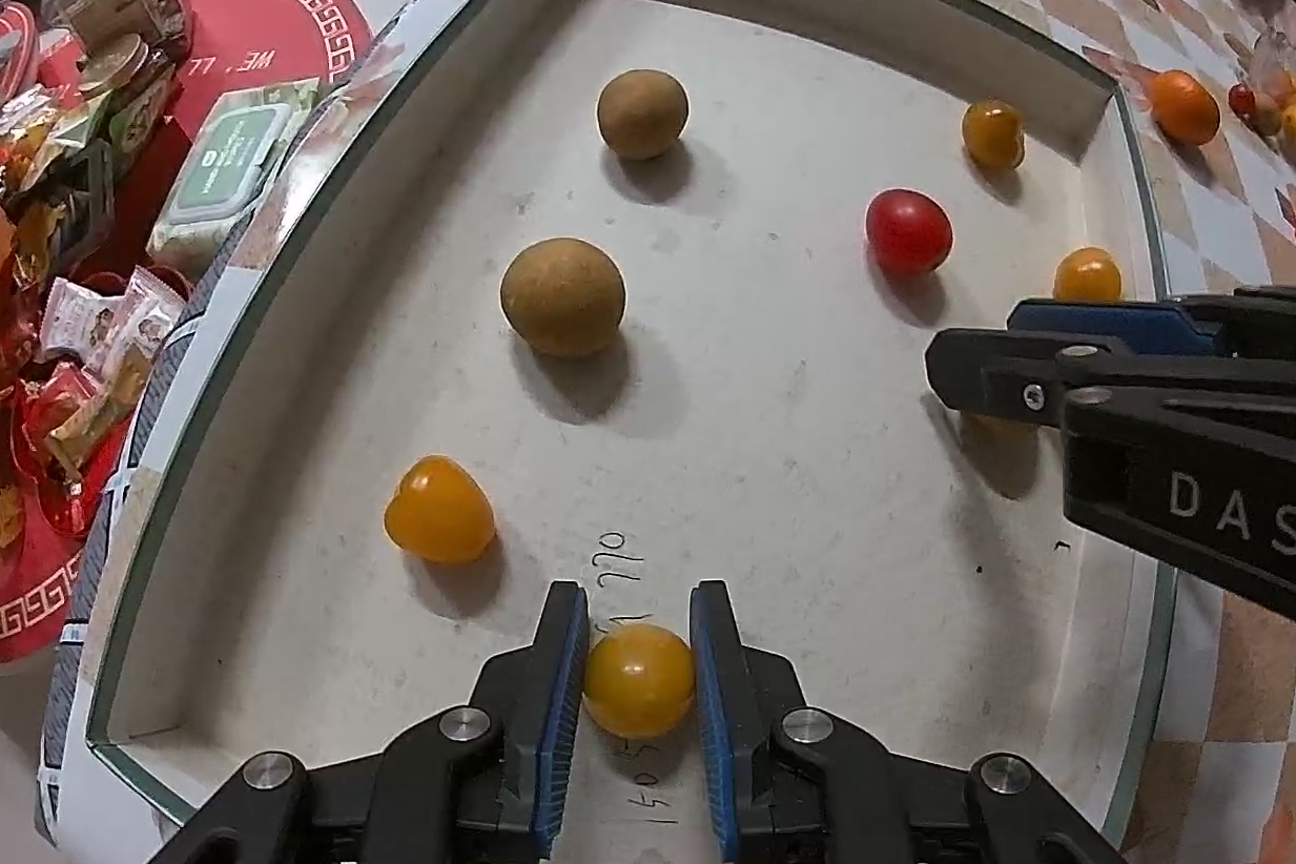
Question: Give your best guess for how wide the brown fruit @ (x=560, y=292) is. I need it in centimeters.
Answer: 2.6 centimeters

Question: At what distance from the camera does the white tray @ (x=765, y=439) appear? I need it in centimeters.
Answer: 14.4 centimeters

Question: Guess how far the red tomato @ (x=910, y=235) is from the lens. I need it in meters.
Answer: 0.146 meters

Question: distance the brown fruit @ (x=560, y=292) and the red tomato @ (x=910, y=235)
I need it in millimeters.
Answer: 87 millimeters

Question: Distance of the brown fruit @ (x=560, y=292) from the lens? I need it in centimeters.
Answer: 12.8 centimeters

